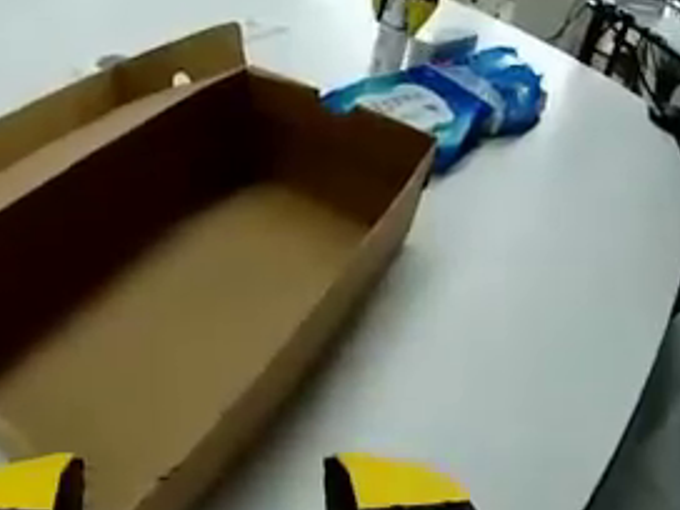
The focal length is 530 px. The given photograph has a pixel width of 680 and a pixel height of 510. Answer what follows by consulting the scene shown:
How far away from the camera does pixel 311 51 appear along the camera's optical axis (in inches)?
24.60

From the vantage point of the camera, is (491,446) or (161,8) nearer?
(491,446)

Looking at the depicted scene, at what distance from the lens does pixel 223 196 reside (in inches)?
15.41

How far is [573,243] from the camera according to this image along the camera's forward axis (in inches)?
17.45

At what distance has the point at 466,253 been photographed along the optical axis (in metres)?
0.404

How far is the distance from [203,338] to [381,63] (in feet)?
1.229

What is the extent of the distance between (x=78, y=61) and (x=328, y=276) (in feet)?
1.324

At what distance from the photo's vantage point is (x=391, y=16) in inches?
20.10

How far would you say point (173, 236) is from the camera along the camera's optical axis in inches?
13.83

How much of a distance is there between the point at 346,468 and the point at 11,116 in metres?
0.390

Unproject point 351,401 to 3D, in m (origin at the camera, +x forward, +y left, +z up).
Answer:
(0.295, -0.009, -0.083)

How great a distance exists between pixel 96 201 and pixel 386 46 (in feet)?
1.205

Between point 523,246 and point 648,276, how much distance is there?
14.2cm

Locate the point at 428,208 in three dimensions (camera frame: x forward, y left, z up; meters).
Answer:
(0.435, -0.075, 0.037)

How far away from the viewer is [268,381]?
0.219 meters

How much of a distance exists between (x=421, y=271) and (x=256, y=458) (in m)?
0.183

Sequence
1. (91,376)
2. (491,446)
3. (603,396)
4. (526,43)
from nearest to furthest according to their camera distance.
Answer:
1. (91,376)
2. (491,446)
3. (603,396)
4. (526,43)

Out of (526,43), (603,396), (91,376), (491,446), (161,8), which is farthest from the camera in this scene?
(526,43)

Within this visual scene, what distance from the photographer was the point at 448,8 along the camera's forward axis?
88.0 cm

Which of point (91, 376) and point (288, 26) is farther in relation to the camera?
point (288, 26)

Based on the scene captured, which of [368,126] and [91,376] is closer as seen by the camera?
[91,376]

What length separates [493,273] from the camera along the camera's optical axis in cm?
39.5

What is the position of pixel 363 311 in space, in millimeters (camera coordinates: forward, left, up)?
(343, -16, -36)
